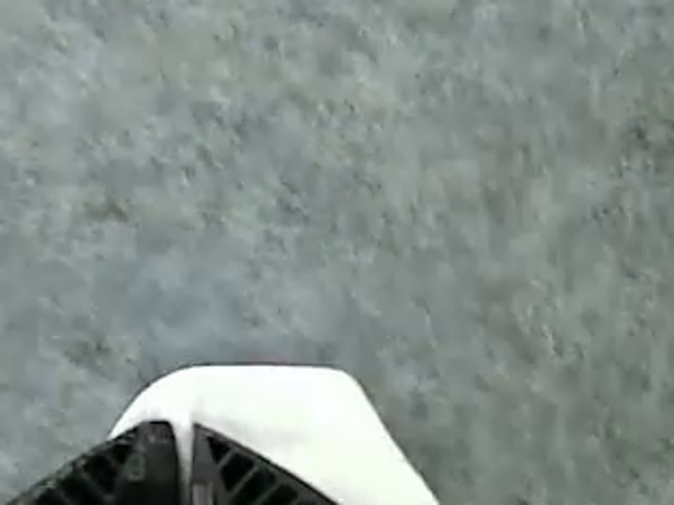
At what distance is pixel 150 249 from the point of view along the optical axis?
0.453ft

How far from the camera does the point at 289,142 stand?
5.77 inches

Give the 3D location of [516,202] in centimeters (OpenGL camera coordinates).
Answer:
(2.7, 0.8, -15.2)

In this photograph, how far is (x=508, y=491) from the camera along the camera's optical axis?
0.140 meters

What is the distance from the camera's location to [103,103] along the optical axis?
14.2 cm

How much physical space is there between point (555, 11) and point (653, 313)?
50 millimetres

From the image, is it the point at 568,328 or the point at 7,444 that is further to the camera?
the point at 568,328

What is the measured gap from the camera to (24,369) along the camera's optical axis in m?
0.130

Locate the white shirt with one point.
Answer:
(298,441)

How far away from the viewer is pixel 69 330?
132 millimetres

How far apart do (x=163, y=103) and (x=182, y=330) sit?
35mm

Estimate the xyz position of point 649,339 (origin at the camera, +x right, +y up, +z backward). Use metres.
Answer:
(0.046, -0.013, -0.151)

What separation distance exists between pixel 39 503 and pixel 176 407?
2.8cm

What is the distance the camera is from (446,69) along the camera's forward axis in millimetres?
155

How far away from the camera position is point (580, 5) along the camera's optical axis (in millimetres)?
162

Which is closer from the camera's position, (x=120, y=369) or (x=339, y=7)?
(x=120, y=369)

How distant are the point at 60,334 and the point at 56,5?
1.98 inches
